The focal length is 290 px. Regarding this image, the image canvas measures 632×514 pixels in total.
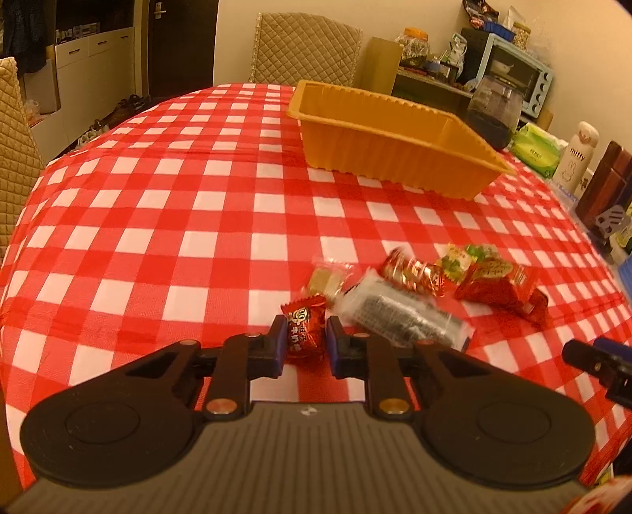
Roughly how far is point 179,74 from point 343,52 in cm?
229.0

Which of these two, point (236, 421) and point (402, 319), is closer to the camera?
point (236, 421)

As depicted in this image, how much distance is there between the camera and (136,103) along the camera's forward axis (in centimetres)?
227.2

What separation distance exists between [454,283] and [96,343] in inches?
10.65

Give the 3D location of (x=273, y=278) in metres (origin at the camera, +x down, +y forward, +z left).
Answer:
(0.020, 0.204, 0.024)

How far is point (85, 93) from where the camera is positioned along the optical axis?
5.142 feet

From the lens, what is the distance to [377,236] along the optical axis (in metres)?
0.255

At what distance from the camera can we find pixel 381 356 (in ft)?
0.281

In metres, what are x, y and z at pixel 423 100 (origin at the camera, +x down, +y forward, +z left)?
(-0.789, 1.334, -0.609)

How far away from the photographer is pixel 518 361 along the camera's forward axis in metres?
0.174

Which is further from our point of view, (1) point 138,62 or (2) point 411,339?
(1) point 138,62

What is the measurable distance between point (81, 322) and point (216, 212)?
0.144m

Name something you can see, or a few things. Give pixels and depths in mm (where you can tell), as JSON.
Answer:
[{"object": "clear dark-filled packet", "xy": [399, 316]}, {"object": "beige wrapped sweet", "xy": [326, 279], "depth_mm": 197}, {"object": "red foil candy", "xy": [413, 273], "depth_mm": 209}, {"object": "orange tray", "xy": [387, 146], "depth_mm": 282}, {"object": "small red candy", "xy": [305, 325], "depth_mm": 141}]

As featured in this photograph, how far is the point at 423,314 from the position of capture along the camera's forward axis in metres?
0.173

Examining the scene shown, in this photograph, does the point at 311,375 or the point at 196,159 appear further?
the point at 196,159

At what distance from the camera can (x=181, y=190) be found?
0.856ft

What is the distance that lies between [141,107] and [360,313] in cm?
307.8

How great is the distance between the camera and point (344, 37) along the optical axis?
0.965 metres
